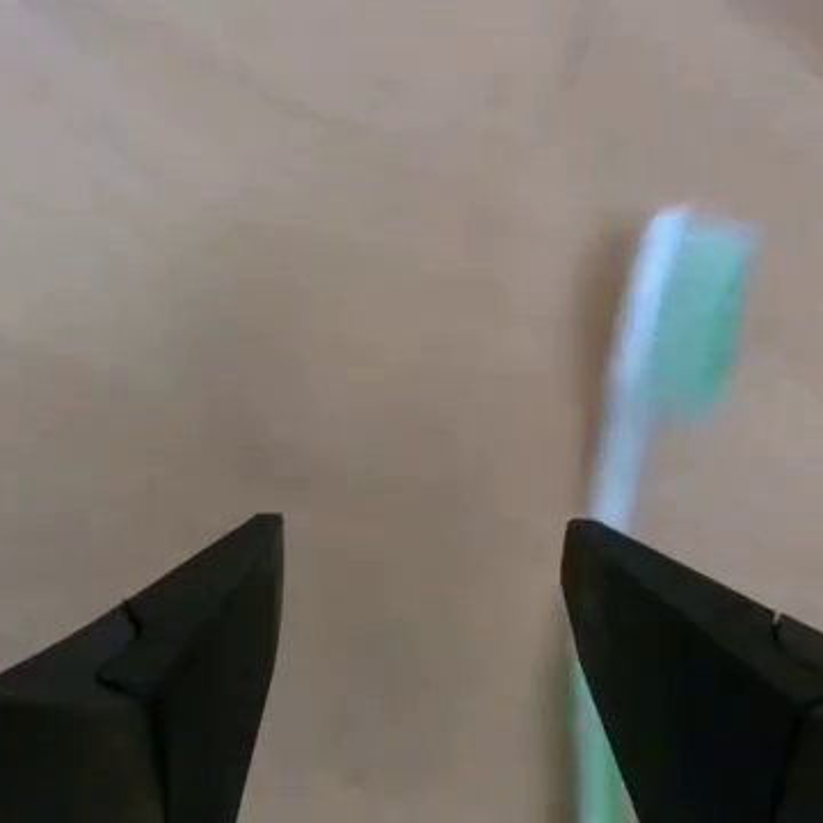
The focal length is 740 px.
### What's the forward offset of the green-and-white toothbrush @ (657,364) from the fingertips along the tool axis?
about 2.3 centimeters

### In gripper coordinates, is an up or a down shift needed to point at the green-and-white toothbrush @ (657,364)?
up

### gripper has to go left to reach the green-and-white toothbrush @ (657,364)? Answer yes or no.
no

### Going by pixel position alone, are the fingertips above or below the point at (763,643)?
above

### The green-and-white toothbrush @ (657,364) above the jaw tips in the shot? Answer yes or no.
yes

